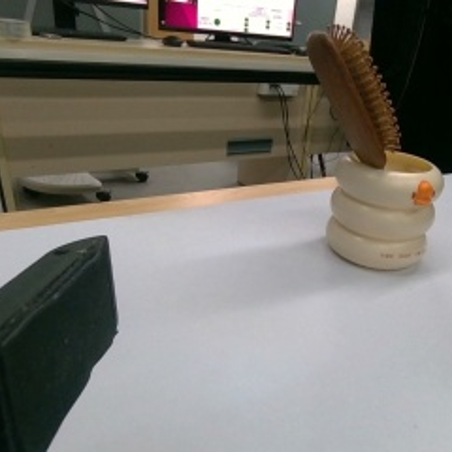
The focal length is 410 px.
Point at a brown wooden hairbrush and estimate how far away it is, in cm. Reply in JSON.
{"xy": [349, 78], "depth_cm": 32.3}
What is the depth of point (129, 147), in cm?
148.1
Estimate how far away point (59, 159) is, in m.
1.384
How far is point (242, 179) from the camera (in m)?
2.346
